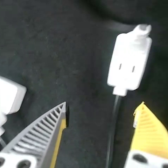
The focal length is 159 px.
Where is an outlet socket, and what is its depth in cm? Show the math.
Pixel: (129, 63)
Opposite edges: (112, 55), (146, 63)
Size in the image = sqrt((146 - 112)^2 + (63 - 55)^2) = 35 px
Real size ≈ 3.1 cm
Distance from the camera = focal length * real size / size in the image = 159 * 3.1 / 35 = 14.1 cm
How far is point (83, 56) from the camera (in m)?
0.17
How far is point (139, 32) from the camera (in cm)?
14.0
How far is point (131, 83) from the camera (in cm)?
14.9
